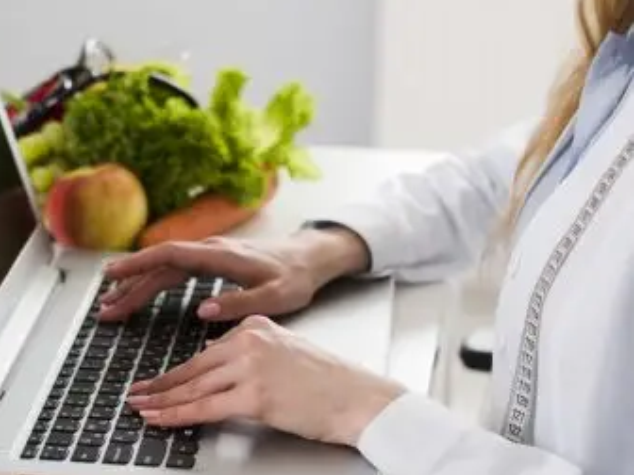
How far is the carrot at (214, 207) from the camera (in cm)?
150.3
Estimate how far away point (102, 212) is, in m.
1.47
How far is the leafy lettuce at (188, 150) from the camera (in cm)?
151.6
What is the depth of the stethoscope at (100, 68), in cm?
158.8
